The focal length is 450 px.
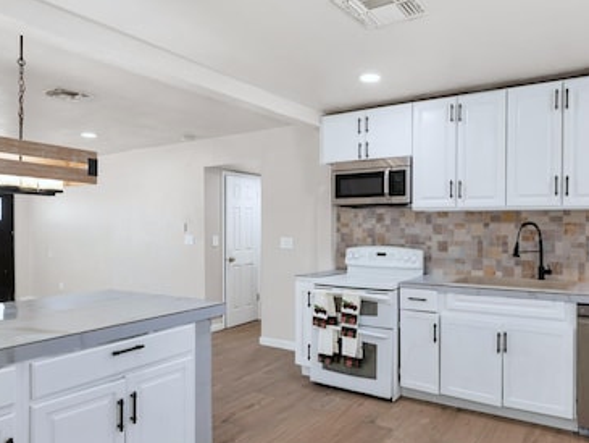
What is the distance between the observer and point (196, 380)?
2.42m

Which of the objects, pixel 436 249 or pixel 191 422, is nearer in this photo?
pixel 191 422

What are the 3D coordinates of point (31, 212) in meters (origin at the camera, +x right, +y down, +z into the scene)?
(-4.56, -0.13, 8.66)

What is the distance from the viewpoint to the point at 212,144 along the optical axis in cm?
573

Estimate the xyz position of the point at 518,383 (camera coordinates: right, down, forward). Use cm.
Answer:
(151, 109, 282)

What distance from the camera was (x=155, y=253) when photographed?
6.41 meters

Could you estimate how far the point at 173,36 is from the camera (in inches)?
110

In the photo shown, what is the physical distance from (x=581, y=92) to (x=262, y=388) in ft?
10.8

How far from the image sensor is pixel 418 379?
3273 mm

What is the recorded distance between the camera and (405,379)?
334 cm

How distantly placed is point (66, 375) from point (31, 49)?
2109mm

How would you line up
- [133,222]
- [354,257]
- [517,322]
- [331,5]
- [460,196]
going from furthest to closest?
1. [133,222]
2. [354,257]
3. [460,196]
4. [517,322]
5. [331,5]

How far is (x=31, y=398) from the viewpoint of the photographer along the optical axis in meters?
1.78

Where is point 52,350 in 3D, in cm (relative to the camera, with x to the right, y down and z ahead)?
(-91, 49, 184)

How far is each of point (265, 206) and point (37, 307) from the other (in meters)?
2.85

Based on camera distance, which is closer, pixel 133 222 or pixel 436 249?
pixel 436 249

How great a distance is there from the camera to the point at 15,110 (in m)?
4.70

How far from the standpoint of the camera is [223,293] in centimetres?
603

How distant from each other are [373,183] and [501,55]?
4.68ft

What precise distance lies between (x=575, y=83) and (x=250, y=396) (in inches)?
130

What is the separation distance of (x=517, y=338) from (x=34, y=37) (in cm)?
341

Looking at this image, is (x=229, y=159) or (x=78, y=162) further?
(x=229, y=159)

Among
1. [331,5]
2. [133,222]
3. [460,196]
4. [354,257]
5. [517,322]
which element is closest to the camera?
[331,5]
